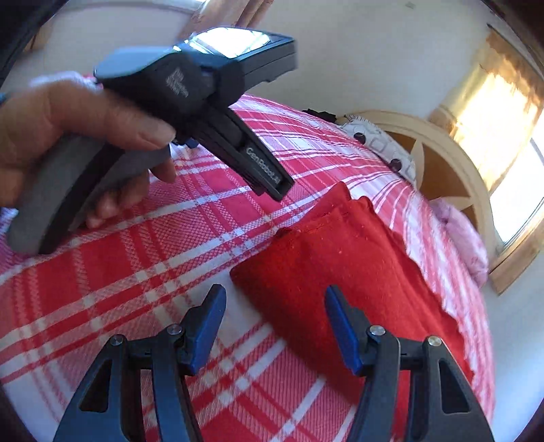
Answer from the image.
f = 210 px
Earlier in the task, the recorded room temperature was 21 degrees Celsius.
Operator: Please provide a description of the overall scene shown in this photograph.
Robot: The photograph shows a bed with a red and white plaid cover, on which a crumpled red cloth is lying. A hand on the left holds a black gripper-like device over the bed, and dark gripper jaws are visible at the bottom edge. A rounded headboard, pillows and a bright curtained window can be seen in the background.
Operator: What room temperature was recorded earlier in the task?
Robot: 21 degrees Celsius
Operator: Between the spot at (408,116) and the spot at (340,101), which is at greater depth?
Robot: the spot at (340,101)
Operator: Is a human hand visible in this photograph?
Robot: Yes, a human hand is visible.
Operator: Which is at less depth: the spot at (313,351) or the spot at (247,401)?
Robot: the spot at (247,401)
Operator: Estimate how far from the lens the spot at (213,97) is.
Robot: 86 millimeters
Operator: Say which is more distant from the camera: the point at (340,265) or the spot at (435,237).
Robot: the spot at (435,237)
